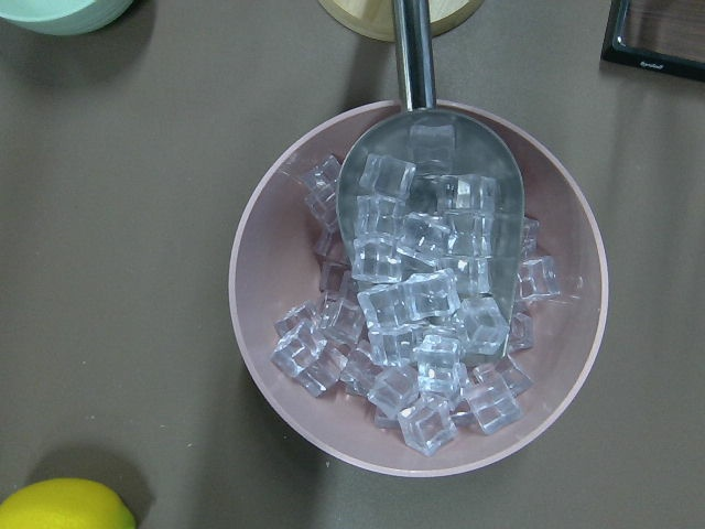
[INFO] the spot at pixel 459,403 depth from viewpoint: 28.7 centimeters
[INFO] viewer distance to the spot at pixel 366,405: 31.7 centimeters
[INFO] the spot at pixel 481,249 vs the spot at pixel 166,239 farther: the spot at pixel 166,239
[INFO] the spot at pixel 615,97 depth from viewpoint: 36.9 centimeters
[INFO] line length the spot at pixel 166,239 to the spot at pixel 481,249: 22.8 centimeters
